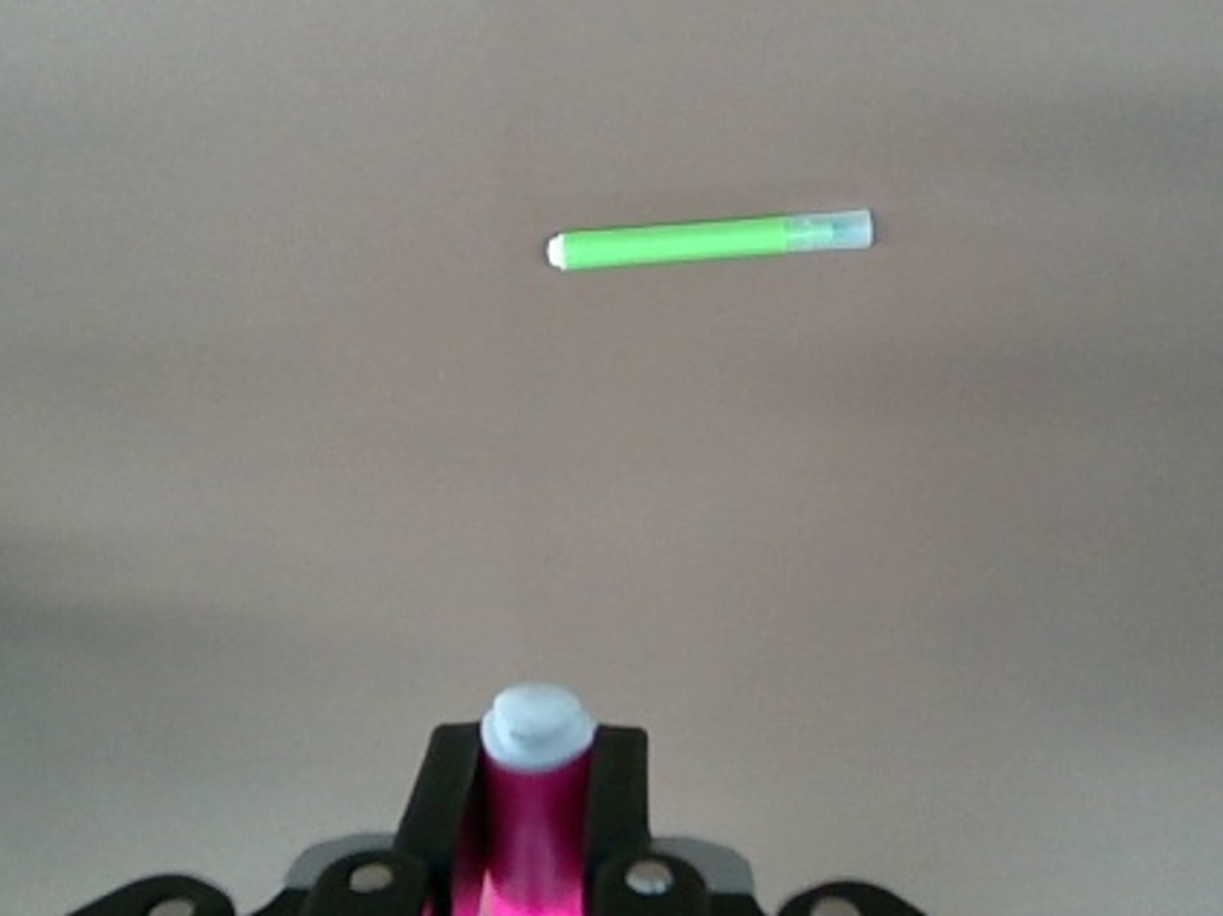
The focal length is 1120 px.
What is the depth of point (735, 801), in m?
0.59
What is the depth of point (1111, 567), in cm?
52.1
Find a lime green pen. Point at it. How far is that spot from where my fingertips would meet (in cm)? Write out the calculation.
Where the fingertips would meet: at (546, 798), depth ≈ 16.4 cm
Lime green pen: at (706, 238), depth ≈ 46.6 cm
Forward = object depth − fingertip depth = 46.6 − 16.4 = 30.2 cm
Right of the fingertips ≈ 4.7 cm
Down from the fingertips ≈ -12.3 cm
Straight-line distance = √(forward² + right² + down²) = √(30.2² + 4.7² + (-12.3)²) = 32.9 cm
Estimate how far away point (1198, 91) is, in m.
0.44
